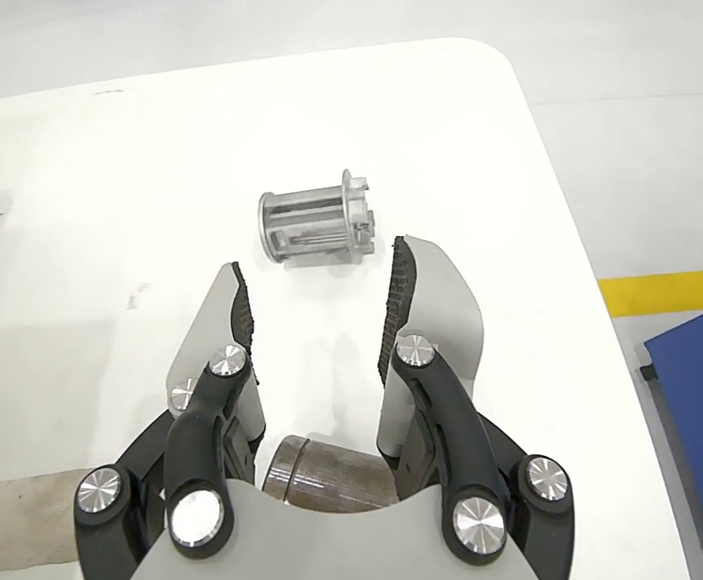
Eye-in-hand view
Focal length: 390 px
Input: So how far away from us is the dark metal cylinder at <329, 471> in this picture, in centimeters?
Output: 16.8 cm or so.
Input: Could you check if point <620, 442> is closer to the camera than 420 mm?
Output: Yes.
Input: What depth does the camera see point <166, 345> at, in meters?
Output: It's roughly 0.247 m from the lens.
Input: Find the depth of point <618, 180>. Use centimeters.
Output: The camera is 101.6 cm from point <618, 180>.
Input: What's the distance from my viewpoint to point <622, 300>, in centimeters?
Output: That's 90.1 cm.
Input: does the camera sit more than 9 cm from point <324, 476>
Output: Yes.
